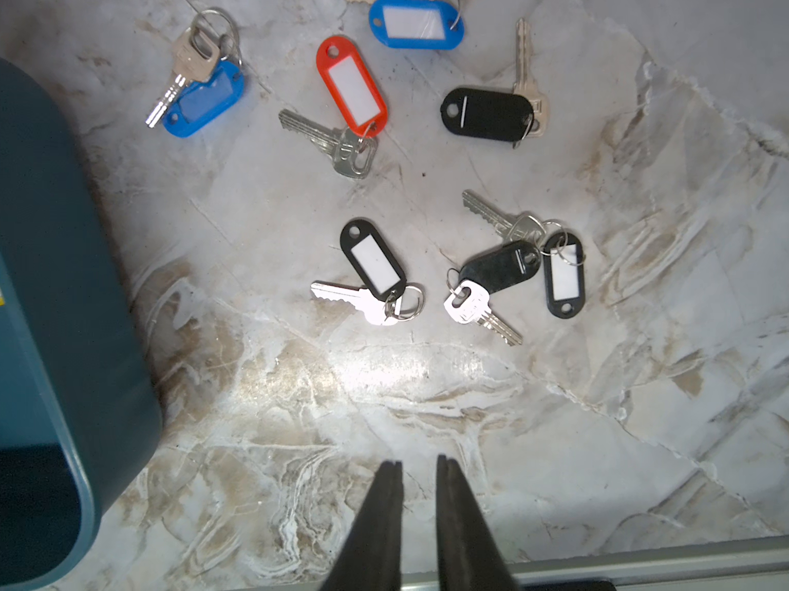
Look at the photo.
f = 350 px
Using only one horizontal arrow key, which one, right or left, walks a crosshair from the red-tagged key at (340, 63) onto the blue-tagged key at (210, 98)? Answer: left
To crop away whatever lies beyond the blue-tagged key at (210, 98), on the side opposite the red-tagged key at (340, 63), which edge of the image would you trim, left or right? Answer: left
